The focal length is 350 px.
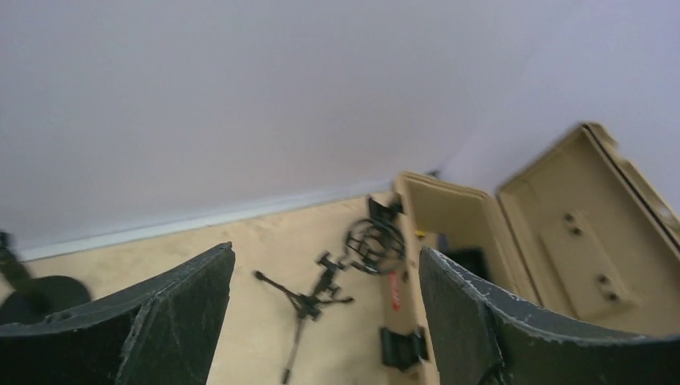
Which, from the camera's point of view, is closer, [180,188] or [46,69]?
[46,69]

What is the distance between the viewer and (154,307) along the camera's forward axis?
83 millimetres

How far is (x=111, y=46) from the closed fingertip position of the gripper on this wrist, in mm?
395

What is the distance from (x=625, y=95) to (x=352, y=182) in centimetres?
59.6

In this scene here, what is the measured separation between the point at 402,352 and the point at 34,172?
1.882 ft

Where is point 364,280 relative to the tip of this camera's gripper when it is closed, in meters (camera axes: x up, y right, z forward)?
(-0.156, 0.048, 0.585)

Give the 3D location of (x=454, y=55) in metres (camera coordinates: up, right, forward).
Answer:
(0.268, 0.209, 0.658)

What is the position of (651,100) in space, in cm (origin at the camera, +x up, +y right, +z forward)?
(17.9, 57.9, 64.4)

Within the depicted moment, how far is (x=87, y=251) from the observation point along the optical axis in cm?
56.7

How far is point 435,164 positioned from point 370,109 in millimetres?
415

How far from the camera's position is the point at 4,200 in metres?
0.47

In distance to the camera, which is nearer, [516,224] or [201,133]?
[201,133]

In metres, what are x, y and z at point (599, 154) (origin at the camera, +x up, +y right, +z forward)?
(0.072, 0.442, 0.593)

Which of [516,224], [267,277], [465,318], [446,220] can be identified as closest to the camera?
[465,318]

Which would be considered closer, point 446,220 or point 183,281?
point 183,281

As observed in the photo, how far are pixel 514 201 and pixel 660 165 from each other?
262 millimetres

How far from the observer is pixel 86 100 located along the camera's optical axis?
415mm

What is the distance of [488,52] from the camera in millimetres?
698

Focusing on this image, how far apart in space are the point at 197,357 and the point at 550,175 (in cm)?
74.1

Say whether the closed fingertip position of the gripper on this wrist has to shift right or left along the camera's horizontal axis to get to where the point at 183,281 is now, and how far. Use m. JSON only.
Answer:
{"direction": "left", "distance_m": 0.038}

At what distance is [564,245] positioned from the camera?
2.014ft

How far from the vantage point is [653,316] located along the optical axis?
482 millimetres

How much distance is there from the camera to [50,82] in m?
0.38

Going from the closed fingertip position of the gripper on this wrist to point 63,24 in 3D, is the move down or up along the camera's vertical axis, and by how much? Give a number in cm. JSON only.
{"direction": "up", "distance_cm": 19.8}

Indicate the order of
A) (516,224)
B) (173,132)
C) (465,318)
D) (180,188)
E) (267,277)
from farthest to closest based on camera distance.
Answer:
(516,224) → (267,277) → (180,188) → (173,132) → (465,318)

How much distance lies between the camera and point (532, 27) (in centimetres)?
69.8

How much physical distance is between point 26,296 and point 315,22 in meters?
0.53
